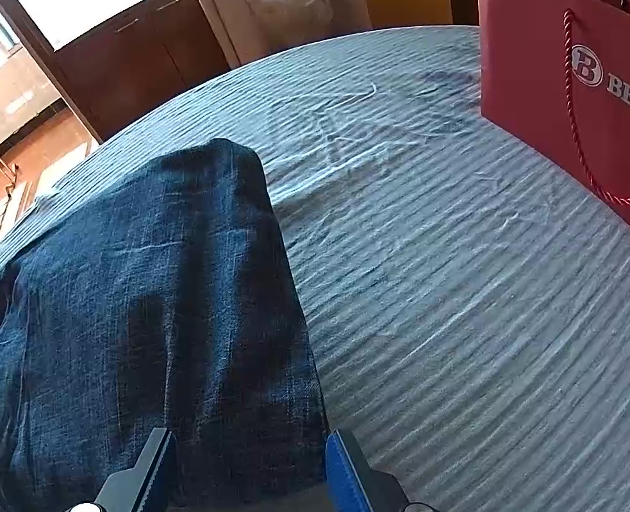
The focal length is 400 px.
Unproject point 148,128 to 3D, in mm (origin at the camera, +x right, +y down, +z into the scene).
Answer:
(-189, -160, 428)

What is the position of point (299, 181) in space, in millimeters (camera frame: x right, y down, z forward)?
(-10, -57, 299)

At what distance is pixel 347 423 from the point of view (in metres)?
0.18

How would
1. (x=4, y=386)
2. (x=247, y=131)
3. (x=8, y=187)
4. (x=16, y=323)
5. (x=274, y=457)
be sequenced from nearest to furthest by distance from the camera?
(x=274, y=457)
(x=4, y=386)
(x=16, y=323)
(x=247, y=131)
(x=8, y=187)

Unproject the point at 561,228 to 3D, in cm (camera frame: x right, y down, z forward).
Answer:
(16.4, -2.6, 22.6)

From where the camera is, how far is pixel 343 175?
29.0 centimetres

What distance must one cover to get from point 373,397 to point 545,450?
0.309 ft

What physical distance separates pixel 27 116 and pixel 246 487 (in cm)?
328.1

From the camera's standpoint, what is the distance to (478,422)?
0.550 feet

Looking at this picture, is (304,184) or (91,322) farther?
(304,184)

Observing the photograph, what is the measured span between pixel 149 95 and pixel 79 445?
1.42 m

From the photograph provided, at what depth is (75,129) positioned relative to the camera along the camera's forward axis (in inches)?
85.75

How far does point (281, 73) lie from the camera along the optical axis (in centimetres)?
42.9

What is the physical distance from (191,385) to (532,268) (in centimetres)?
19.8

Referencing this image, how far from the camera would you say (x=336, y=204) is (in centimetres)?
27.4

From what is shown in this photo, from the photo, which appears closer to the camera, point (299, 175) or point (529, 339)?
point (529, 339)

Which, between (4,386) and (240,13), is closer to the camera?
(4,386)

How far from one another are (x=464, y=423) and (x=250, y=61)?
1339 millimetres

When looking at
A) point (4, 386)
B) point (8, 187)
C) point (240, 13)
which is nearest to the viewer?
point (4, 386)

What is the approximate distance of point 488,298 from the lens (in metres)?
0.21

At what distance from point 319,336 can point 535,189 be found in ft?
0.61

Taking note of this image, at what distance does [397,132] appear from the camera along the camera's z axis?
0.31 m

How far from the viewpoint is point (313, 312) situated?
225 mm
